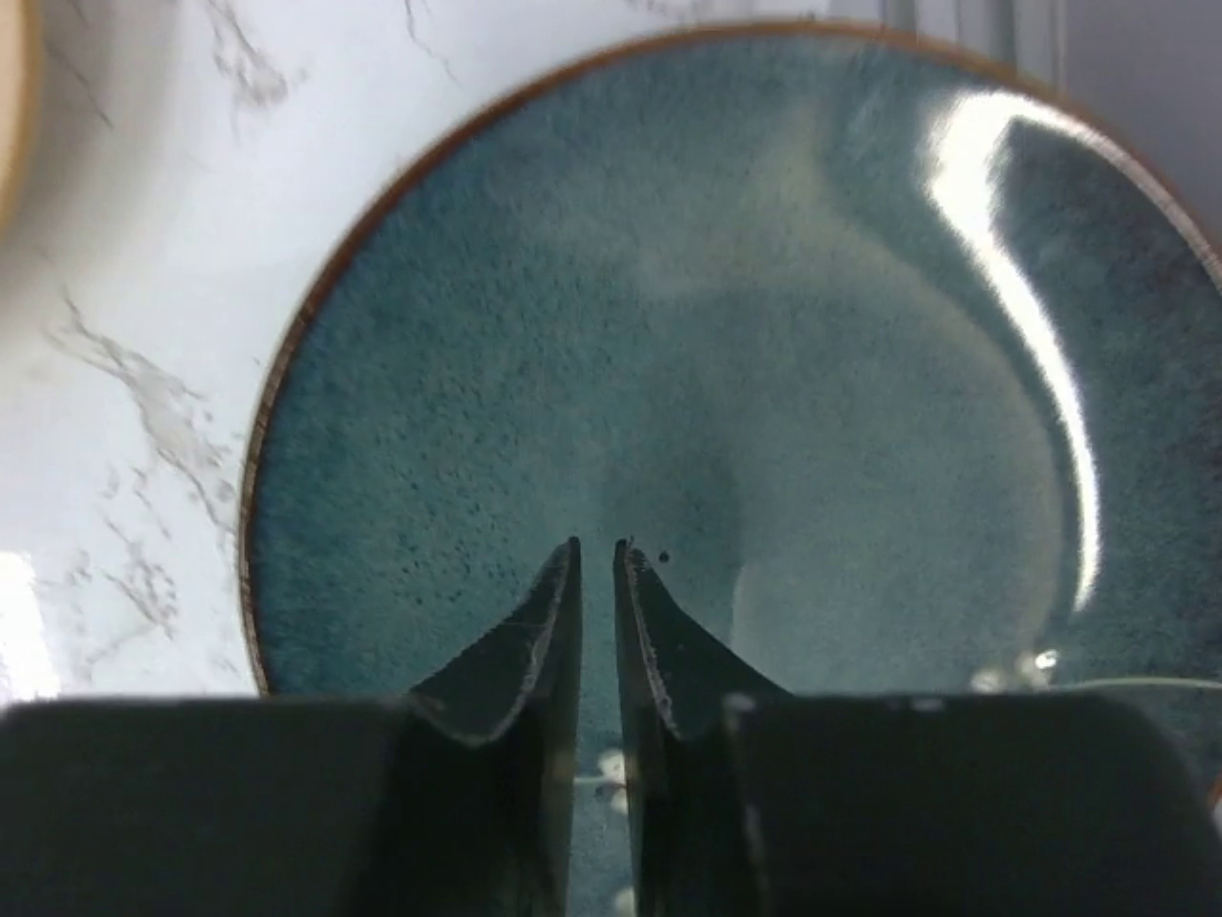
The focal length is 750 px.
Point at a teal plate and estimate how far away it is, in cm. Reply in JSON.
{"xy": [799, 306], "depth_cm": 16.6}
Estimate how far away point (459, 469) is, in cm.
16.7
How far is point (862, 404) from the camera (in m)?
0.17
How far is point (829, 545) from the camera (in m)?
0.17
